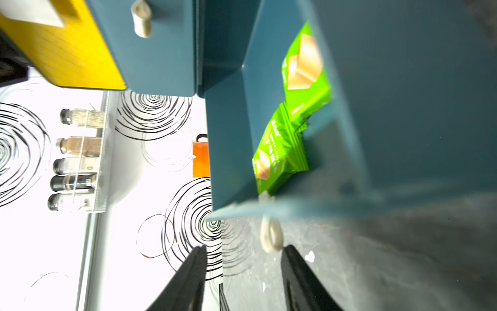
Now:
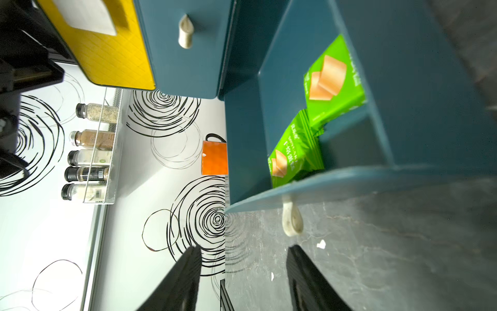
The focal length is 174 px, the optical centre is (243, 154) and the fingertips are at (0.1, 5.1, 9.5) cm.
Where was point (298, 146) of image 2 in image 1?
[280, 144]
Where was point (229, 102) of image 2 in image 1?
[210, 99]
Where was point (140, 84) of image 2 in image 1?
[109, 84]
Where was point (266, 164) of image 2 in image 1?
[251, 165]
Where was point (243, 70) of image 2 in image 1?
[226, 64]
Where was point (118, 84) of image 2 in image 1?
[83, 85]
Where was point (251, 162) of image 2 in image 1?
[236, 163]
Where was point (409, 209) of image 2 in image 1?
[409, 221]
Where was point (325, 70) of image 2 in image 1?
[303, 52]
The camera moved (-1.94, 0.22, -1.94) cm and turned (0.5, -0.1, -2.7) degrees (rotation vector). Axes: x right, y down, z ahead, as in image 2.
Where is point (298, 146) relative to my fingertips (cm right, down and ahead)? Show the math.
In image 1: (280, 144)
Lens distortion: small
Without the rotation = (280, 144) rotated by (-0.5, 0.1, 2.7) degrees = (281, 147)
Parallax in x = 281 - 298 = -17 px
Pixels from centre = 281 - 243 = 38 px
Depth = (focal length * move right - pixels from centre * move ahead) / parallax = (174 * (-1.94) - 38 * (-1.94)) / (-17) = (-337.56 - (-73.72)) / (-17) = -263.84 / (-17) = 15.5 cm
Right of the camera = (x - centre x) * depth / focal length = (298 - 243) * 15.5 / 174 = 4.9 cm
Down from the camera = (y - centre y) * depth / focal length = (146 - 154) * 15.5 / 174 = -0.7 cm
From the fingertips = (right, down, depth) - fingertips = (4.9, -0.7, 15.5) - (0.1, 5.1, 9.5) = (4.8, -5.8, 6.0) cm
Would the fingertips close on that exact spot? no
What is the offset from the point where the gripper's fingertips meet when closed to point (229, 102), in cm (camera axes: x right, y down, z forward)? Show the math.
In image 1: (210, 99)
Lens distortion: small
Without the rotation = (210, 99) rotated by (-0.5, 0.1, 2.7) degrees = (213, 99)
Parallax in x = 213 - 229 = -16 px
Pixels from centre = 213 - 243 = -30 px
Depth = (focal length * move right - pixels from centre * move ahead) / parallax = (174 * (-1.94) - (-30) * (-1.94)) / (-16) = (-337.56 - 58.2) / (-16) = -395.76 / (-16) = 24.7 cm
Right of the camera: about -2.0 cm
Down from the camera: about -6.9 cm
From the fingertips = (right, down, depth) - fingertips = (-2.0, -6.9, 24.7) - (0.1, 5.1, 9.5) = (-2.1, -12.0, 15.2) cm
Would the fingertips close on that exact spot? no
